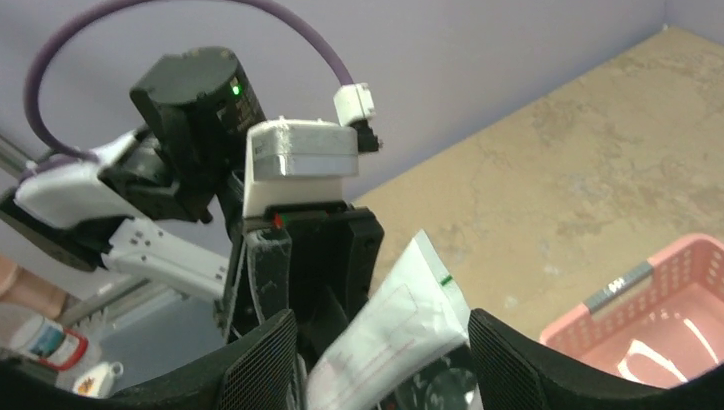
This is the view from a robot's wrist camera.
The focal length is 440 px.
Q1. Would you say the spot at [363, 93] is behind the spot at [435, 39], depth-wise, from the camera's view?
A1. no

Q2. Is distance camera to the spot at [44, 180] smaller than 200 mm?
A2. no

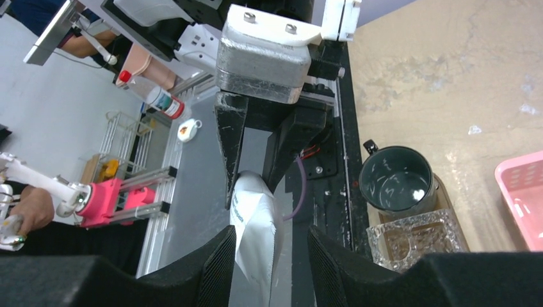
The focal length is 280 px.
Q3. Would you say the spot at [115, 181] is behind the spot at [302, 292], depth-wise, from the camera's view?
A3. yes

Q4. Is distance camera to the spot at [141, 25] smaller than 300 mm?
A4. no

